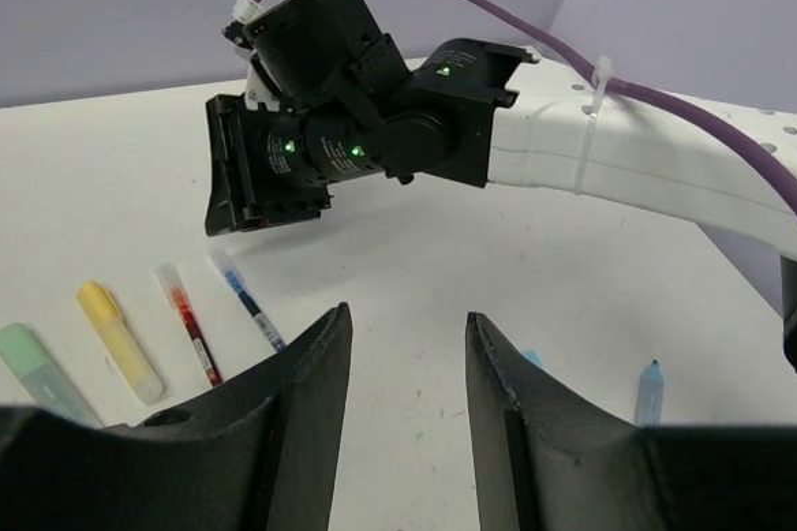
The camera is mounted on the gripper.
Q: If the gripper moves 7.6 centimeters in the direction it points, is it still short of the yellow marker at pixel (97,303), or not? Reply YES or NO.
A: YES.
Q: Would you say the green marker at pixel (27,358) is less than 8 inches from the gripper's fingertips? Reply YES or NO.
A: NO.
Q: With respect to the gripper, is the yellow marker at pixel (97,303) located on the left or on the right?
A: Left.
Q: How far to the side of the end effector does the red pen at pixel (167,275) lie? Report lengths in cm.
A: 23.7 centimeters left.
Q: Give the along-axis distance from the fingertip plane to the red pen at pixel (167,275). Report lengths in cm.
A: About 21.3 centimeters.
